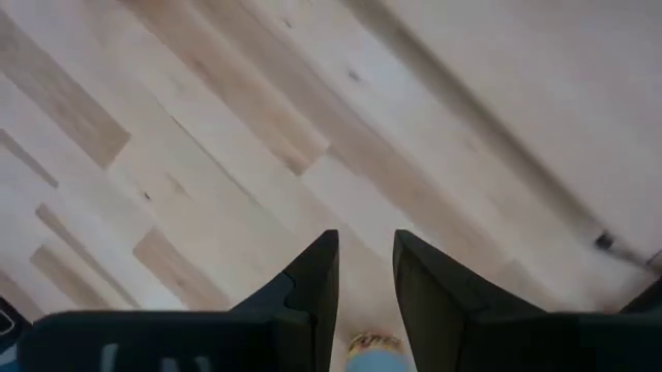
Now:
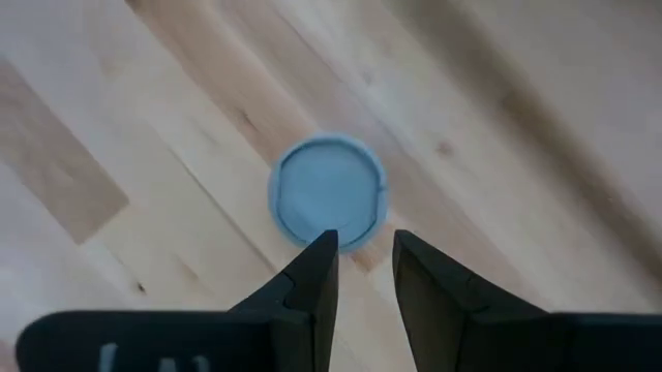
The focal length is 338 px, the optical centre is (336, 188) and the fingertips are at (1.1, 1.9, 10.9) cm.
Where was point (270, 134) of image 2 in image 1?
[220, 76]
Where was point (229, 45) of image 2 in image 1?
[182, 10]
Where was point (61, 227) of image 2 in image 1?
[89, 157]
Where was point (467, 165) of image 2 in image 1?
[374, 89]
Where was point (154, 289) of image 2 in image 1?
[156, 198]
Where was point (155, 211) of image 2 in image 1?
[149, 141]
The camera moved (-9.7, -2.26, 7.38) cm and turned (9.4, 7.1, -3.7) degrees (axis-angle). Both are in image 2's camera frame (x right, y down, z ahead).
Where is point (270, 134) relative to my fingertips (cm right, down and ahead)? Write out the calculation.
Match in image 1: (220, 76)
Lens distortion: small
With the camera's turn undone = (220, 76) rotated by (-9.4, -7.1, 3.7) degrees = (183, 122)
Disparity in x = 183 - 270 = -87 px
Pixels from centre = 183 - 336 = -153 px
Depth = (focal length · move right - pixels from centre · move ahead) / disparity = (338 · (-9.7) - (-153) · 7.38) / (-87) = (-3278.6 - (-1129.14)) / (-87) = -2149.46 / (-87) = 24.7 cm
Right of the camera = (x - centre x) · depth / focal length = (270 - 336) · 24.7 / 338 = -4.8 cm
Down from the camera = (y - centre y) · depth / focal length = (134 - 188) · 24.7 / 338 = -3.9 cm
From the fingertips = (right, down, depth) - fingertips = (-4.8, -3.9, 24.7) - (1.1, 1.9, 10.9) = (-5.9, -5.8, 13.8) cm
Would the fingertips close on that exact spot? no
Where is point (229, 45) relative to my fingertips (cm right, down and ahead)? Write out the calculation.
Match in image 1: (182, 10)
Lens distortion: small
With the camera's turn undone = (182, 10) rotated by (-9.4, -7.1, 3.7) degrees = (152, 57)
Disparity in x = 152 - 229 = -77 px
Pixels from centre = 152 - 336 = -184 px
Depth = (focal length · move right - pixels from centre · move ahead) / disparity = (338 · (-9.7) - (-184) · 7.38) / (-77) = (-3278.6 - (-1357.92)) / (-77) = -1920.68 / (-77) = 24.9 cm
Right of the camera = (x - centre x) · depth / focal length = (229 - 336) · 24.9 / 338 = -7.9 cm
Down from the camera = (y - centre y) · depth / focal length = (45 - 188) · 24.9 / 338 = -10.5 cm
From the fingertips = (right, down, depth) - fingertips = (-7.9, -10.5, 24.9) - (1.1, 1.9, 10.9) = (-9.0, -12.4, 14.0) cm
Would the fingertips close on that exact spot? no
